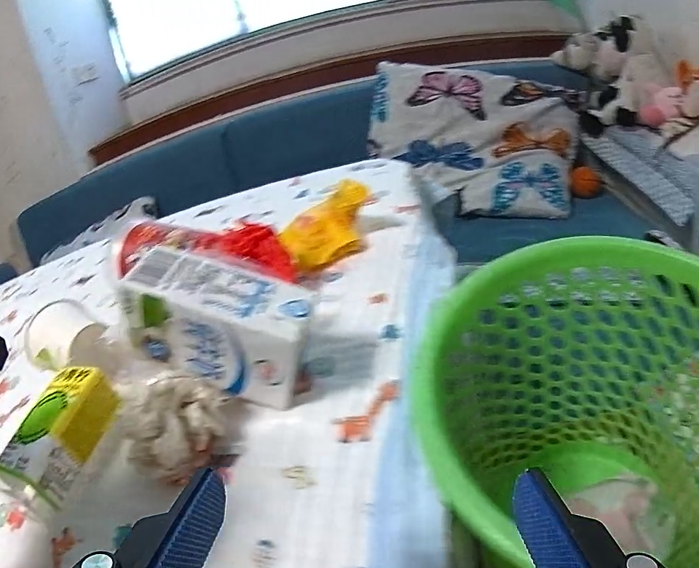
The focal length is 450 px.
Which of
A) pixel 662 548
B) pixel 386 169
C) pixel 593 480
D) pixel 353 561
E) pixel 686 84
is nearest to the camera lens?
pixel 353 561

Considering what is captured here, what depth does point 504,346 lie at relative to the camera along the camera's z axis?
0.328 metres

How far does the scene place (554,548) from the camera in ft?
0.246

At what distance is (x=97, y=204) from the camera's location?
1486 mm

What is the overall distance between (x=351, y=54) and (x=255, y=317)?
1.855 meters

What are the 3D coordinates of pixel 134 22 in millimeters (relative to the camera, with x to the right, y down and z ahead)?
(-1094, -1389, 1831)

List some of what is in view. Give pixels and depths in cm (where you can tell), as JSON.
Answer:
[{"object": "blue sofa", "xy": [293, 133], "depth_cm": 133.2}, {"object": "green mesh basket", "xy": [620, 395]}]

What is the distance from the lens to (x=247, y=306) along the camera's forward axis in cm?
23.3

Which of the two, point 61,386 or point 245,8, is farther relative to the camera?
point 245,8

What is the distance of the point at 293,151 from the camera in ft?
4.437

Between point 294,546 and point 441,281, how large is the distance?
0.729 feet

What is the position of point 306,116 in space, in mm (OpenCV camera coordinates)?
(-131, -517, 1308)

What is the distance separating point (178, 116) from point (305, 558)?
5.890 feet

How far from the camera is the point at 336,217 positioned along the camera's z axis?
0.424 meters

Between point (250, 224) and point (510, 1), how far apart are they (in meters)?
1.939

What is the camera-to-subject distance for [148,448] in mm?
207

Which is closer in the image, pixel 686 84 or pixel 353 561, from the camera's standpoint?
pixel 353 561

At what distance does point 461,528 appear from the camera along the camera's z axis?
0.574 feet
